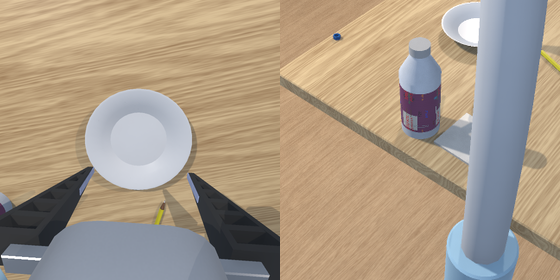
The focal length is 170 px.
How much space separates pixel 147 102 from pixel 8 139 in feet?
0.692

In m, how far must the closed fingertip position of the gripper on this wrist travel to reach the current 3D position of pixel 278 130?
0.232

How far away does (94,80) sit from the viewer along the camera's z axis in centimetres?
22.9

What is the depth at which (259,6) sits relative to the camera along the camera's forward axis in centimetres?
20.4

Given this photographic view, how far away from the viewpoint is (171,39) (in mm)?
214

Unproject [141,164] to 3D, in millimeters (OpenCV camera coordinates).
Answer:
(2, 37, 265)

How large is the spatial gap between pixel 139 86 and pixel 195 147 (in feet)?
0.398

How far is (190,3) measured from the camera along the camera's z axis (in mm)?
202

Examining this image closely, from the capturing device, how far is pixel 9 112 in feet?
0.796

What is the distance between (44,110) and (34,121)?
23 mm

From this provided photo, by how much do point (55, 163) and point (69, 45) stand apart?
0.550 feet

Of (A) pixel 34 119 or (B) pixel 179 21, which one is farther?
(A) pixel 34 119

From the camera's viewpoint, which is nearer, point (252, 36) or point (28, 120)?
point (252, 36)

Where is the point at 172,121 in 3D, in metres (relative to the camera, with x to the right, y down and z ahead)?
(0.044, -0.025, 0.235)

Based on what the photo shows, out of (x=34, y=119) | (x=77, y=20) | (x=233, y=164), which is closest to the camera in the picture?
(x=77, y=20)

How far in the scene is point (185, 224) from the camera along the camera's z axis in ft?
1.009

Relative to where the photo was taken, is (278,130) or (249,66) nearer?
(249,66)

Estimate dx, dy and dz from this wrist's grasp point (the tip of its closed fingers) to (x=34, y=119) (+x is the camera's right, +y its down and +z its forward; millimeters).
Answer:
(-150, -55, 104)

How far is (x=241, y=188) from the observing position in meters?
0.284

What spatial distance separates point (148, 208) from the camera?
296mm

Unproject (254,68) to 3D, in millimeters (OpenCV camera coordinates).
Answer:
(148, -92, 225)

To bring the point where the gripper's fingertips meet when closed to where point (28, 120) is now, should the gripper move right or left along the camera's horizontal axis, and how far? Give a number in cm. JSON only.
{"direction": "left", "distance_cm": 15.8}

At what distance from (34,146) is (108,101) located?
0.449 ft

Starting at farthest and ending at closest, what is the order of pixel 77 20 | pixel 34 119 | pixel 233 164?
pixel 233 164
pixel 34 119
pixel 77 20

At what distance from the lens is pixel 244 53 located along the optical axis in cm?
22.0

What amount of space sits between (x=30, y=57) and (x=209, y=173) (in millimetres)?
299
